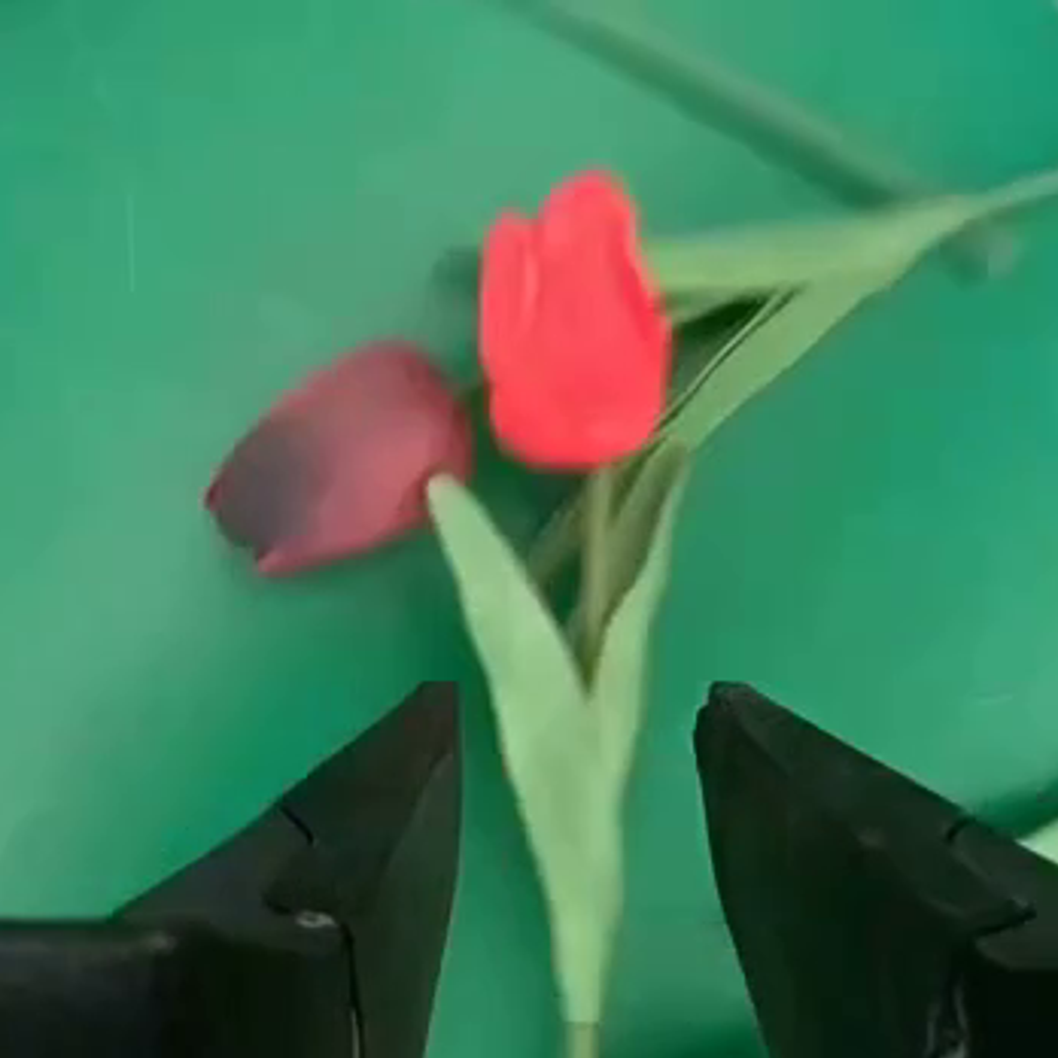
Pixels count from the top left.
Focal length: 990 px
Which side of centre would the leaf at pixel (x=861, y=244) appear on in a copy of this photo wrongly mirrored left-to-right once, left or right? Answer: Left
Should someone behind the camera, looking the same way, grab the leaf with their right or left hand if they want to reach across their body? Answer: Left
